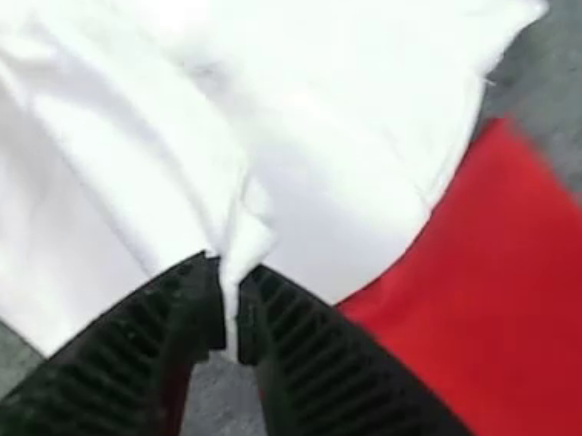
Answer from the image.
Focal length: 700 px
1. Which is closer to where the photo was taken from, pixel (19, 407) or the folded red shirt near (544, 284)? Tell me briefly.
Closer: pixel (19, 407)
2. Okay, how far behind pixel (312, 2) does pixel (479, 421) sit? No need to be exact. Tell me briefly.
It's 5 cm deeper.
3. Which of the two, pixel (74, 396) or pixel (572, 59), is further from the camera? Tell me briefly.
That would be pixel (572, 59).
